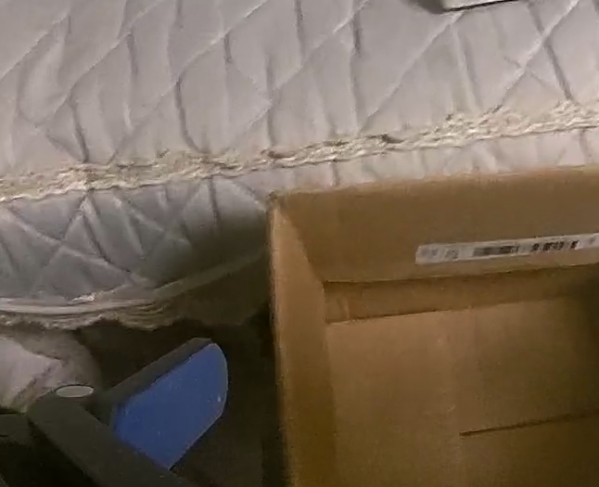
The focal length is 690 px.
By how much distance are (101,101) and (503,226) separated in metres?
0.207

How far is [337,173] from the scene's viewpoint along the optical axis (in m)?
0.327

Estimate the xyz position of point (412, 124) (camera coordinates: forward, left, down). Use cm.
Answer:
(32.5, -5.4, -5.7)

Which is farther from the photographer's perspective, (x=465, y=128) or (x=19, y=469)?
(x=465, y=128)

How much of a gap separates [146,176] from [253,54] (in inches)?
3.17

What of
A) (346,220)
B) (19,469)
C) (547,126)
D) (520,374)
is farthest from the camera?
(520,374)

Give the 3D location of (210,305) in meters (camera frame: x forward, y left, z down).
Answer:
(0.386, 0.051, 0.035)

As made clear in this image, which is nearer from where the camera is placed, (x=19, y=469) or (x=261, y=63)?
(x=19, y=469)

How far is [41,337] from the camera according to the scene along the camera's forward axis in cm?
51.8

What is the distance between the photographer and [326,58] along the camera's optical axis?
33.4cm

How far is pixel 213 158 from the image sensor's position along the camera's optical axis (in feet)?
1.075

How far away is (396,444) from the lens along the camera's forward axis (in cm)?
38.3

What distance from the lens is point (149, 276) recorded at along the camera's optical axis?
37.1cm

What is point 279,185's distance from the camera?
32.8 centimetres

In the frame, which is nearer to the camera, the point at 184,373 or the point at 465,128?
the point at 184,373

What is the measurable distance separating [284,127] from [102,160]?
0.094m

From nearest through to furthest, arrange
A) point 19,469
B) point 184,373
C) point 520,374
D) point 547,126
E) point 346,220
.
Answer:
point 19,469 → point 184,373 → point 346,220 → point 547,126 → point 520,374

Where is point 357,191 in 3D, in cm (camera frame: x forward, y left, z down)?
(27.6, -2.3, -2.1)

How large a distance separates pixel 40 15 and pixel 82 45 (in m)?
0.042

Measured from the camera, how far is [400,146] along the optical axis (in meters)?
0.325

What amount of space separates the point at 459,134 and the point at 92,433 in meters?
0.269

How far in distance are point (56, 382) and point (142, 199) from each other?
271 mm

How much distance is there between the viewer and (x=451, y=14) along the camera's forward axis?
0.337 meters
